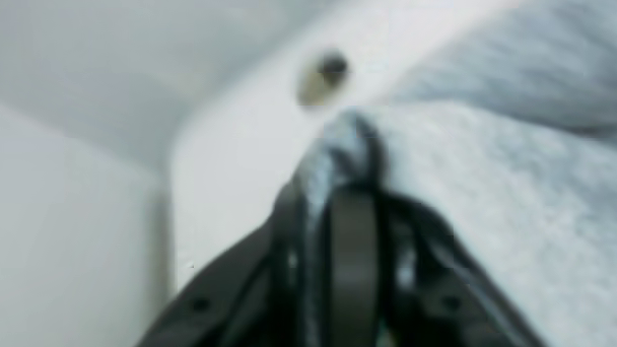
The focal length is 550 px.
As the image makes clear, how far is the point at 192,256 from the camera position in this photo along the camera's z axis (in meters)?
0.610

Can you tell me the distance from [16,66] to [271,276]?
27.32 inches

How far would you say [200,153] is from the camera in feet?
2.241

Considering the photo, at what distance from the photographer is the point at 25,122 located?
731mm

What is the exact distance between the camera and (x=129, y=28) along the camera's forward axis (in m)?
0.655

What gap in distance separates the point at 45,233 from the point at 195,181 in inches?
7.55

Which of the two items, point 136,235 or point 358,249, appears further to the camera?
point 136,235

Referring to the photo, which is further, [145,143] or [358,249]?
[145,143]

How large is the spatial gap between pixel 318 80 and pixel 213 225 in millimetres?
189

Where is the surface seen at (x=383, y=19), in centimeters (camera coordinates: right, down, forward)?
(7.0, -14.0, 53.2)

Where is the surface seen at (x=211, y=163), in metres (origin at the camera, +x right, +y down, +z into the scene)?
(-0.112, -0.009, 0.654)

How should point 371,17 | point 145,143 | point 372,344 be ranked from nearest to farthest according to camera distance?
1. point 372,344
2. point 371,17
3. point 145,143

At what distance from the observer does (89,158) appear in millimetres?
767

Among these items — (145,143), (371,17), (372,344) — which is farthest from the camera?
(145,143)

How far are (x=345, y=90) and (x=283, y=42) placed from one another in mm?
146

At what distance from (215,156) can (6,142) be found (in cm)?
26.5

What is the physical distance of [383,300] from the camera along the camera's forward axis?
9.2 centimetres

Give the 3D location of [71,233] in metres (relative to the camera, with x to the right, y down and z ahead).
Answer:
(-0.292, 0.076, 0.692)

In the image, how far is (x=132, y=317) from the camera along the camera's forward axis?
678 mm

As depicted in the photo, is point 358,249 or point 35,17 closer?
point 358,249

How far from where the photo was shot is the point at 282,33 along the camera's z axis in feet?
2.140

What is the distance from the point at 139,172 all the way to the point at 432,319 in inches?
30.31

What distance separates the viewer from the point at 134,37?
665 mm
